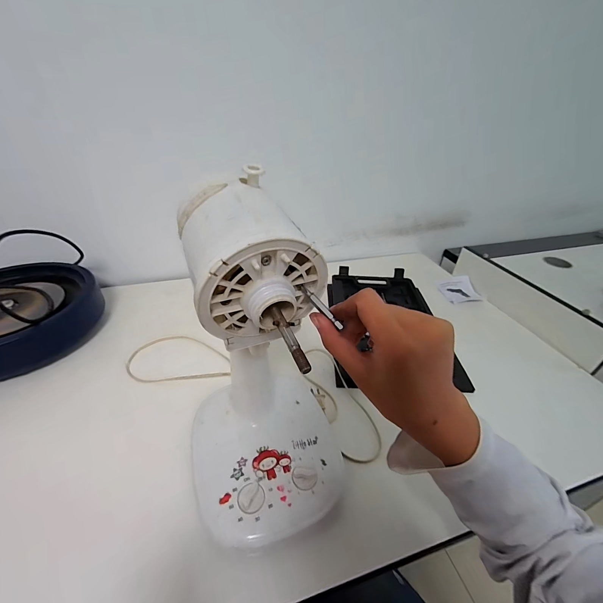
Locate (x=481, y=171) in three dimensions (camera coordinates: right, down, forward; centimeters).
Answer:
(74.8, -54.0, 121.1)

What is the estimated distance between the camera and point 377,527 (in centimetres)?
37.6

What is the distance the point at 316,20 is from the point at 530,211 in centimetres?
100.3

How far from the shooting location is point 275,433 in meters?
0.40

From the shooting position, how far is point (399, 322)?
18.8 cm

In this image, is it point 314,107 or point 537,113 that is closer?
point 314,107

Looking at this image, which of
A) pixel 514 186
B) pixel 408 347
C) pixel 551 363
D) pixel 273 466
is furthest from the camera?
pixel 514 186

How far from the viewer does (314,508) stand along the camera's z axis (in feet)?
1.09

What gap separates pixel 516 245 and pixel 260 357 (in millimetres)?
1378

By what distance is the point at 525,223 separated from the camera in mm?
1170

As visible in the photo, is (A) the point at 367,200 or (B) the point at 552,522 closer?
(B) the point at 552,522

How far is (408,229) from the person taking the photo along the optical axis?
931 millimetres

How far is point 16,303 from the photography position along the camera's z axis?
57.2 cm

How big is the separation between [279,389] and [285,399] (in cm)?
1.8

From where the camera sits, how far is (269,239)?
190mm

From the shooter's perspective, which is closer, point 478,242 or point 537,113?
point 537,113

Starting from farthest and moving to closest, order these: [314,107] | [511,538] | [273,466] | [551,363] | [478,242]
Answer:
[478,242], [314,107], [551,363], [273,466], [511,538]

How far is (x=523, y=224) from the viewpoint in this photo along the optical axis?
3.878 feet

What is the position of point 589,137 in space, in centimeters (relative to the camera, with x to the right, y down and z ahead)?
(78.1, -44.6, 79.0)

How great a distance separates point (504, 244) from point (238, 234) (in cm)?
151.7

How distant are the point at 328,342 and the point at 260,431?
0.807ft

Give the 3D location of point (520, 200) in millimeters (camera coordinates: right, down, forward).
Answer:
(840, -388, 1117)

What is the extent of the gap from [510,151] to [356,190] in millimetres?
690
